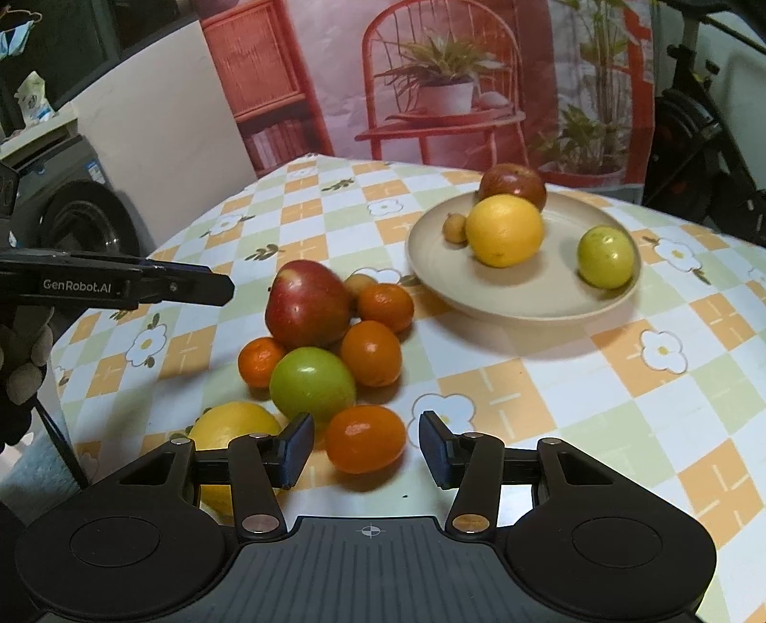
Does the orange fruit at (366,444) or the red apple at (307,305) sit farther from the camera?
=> Comparing how far the orange fruit at (366,444) and the red apple at (307,305) are from the camera, the farther is the red apple.
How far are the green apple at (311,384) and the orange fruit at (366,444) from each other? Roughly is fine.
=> distance from the green apple at (311,384) to the orange fruit at (366,444) is roughly 5 centimetres
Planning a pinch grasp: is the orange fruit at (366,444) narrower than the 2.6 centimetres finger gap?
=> Nope
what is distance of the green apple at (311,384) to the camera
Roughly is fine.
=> The distance between the lens and the green apple at (311,384) is 18 centimetres.
